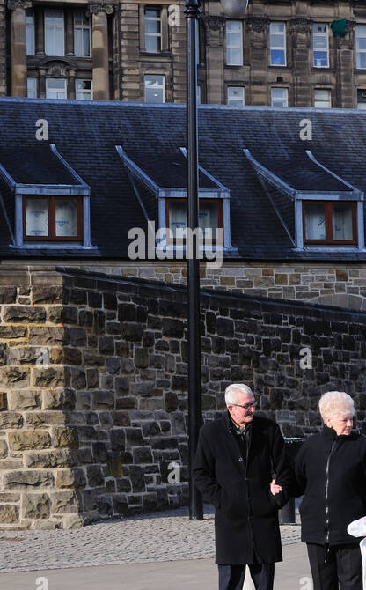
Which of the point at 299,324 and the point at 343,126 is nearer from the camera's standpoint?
the point at 299,324

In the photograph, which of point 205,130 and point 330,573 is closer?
point 330,573

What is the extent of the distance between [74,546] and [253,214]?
17.6 m

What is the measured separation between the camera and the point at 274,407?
21.7 meters

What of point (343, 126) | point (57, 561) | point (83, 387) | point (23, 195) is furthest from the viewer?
point (343, 126)

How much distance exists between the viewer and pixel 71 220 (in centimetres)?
3052

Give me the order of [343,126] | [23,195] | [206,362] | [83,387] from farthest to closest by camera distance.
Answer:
[343,126] → [23,195] → [206,362] → [83,387]

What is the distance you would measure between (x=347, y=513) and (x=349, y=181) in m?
25.6

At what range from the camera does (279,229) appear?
3183 cm

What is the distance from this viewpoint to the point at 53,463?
16.5 m

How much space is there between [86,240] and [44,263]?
127 cm

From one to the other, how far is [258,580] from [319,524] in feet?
3.50

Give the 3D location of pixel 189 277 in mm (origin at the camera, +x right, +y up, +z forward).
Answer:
(83, 215, 17422)

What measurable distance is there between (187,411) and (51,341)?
2.21 metres

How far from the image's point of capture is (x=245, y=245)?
3122 cm

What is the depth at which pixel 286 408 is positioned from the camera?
21943mm

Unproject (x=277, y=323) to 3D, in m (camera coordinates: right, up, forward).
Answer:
(1.49, -0.45, 21.89)

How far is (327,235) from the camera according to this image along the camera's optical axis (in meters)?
31.7

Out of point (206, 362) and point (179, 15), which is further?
point (179, 15)

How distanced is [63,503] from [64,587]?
4.04 metres

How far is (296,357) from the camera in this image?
73.0 ft

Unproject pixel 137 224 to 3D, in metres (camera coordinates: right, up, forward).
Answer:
(-1.01, 1.58, 31.03)

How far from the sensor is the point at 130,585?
41.1 feet
